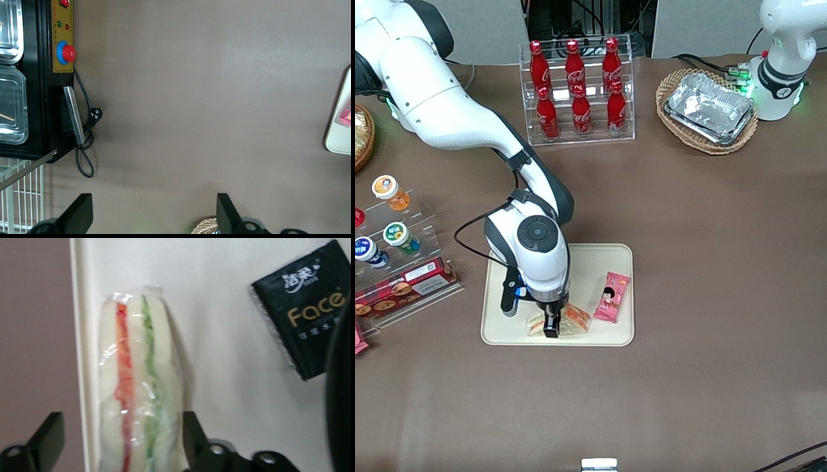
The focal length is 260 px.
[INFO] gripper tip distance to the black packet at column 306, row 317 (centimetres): 12.7
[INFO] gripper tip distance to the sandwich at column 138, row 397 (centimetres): 1.5
